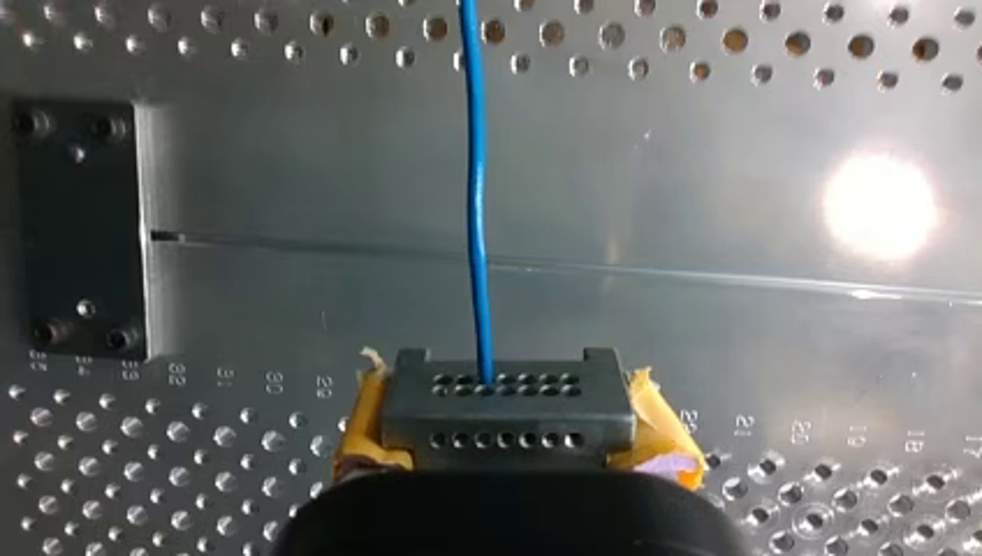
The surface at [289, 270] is 0 inches above the table.
